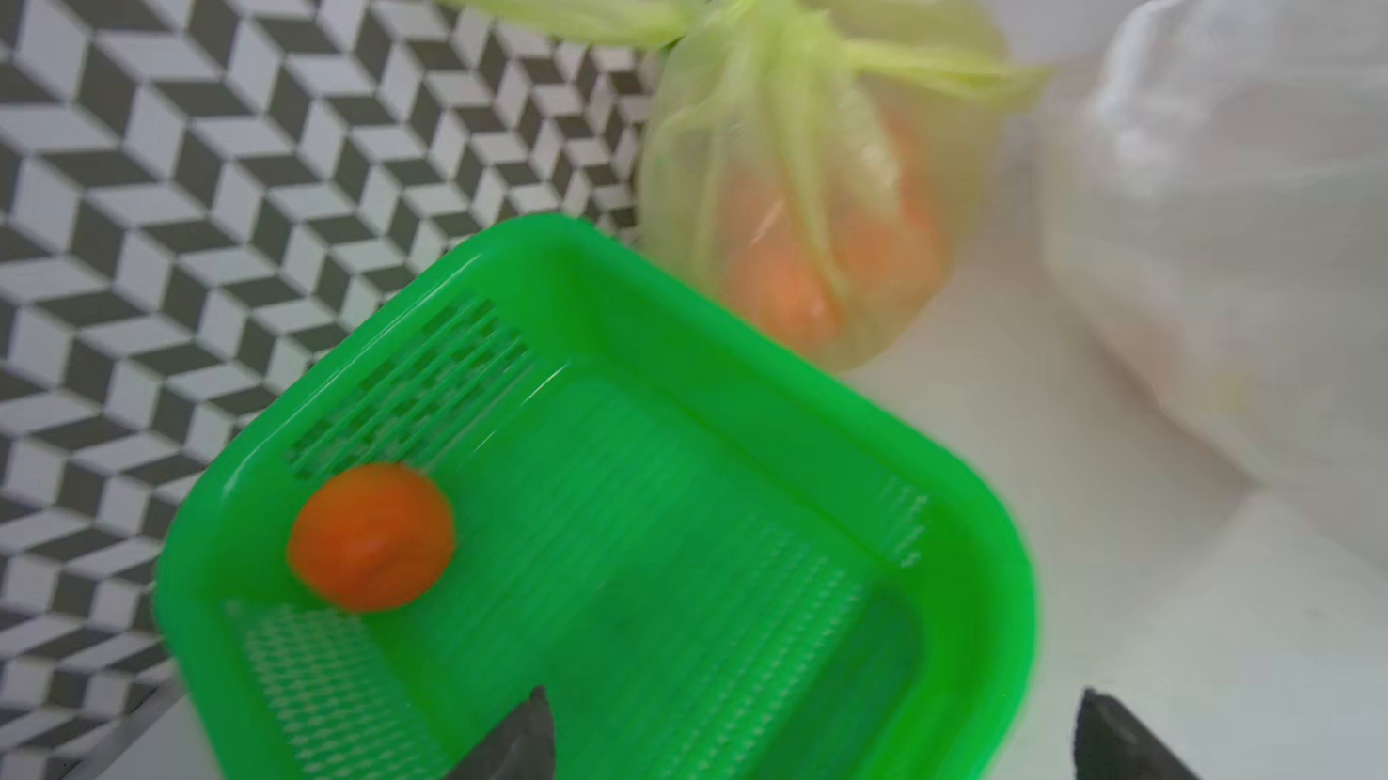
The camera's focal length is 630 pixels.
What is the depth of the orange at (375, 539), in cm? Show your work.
True span ≈ 7.6 cm
Edges: (322, 486), (426, 590)
Span in the image = √((426 - 322)² + (590 - 486)²) = 147 px
Distance = focal length · true span / span in the image = 630 · 7.6 / 147 = 32.6 cm
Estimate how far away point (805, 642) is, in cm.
31.9
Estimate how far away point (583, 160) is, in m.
0.447
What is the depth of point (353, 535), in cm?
31.9
